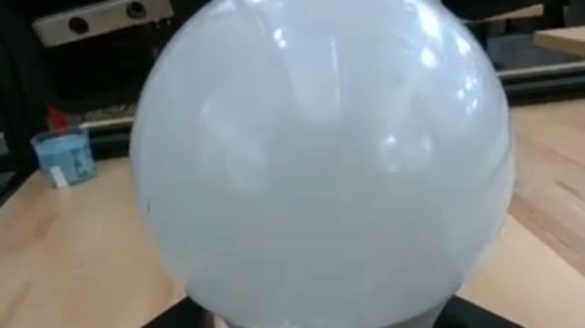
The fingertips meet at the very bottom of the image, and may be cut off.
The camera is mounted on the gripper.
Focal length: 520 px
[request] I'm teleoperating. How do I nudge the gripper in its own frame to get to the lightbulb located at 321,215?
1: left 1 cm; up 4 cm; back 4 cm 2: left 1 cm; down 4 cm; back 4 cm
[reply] 1
